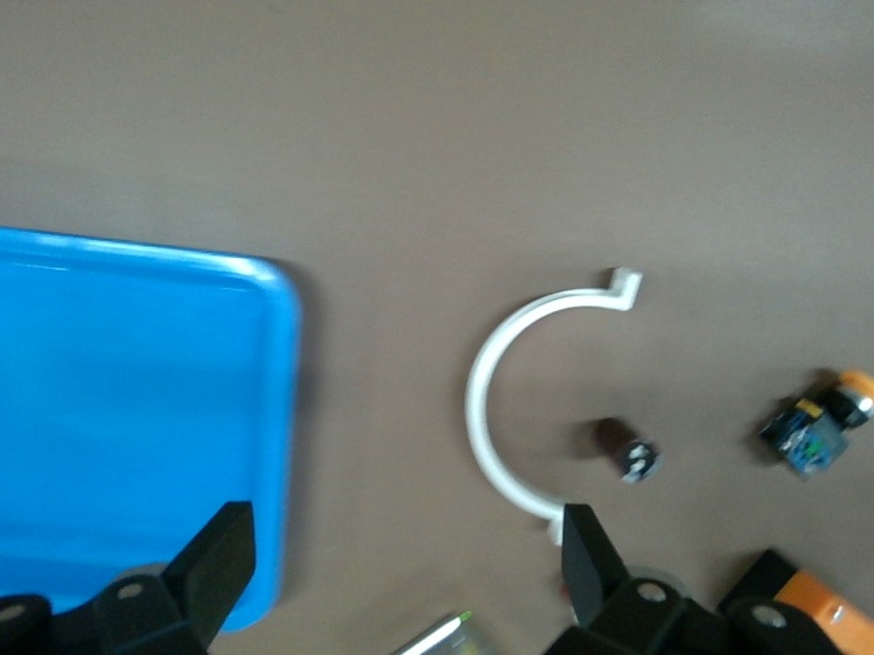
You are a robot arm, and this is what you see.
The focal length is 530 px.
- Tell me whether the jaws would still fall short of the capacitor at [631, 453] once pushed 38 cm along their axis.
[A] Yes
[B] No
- B
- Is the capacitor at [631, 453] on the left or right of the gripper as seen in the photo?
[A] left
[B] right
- B
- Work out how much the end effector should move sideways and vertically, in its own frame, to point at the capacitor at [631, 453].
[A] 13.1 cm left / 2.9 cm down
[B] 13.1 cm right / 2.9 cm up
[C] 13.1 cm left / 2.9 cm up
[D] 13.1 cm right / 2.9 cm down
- D
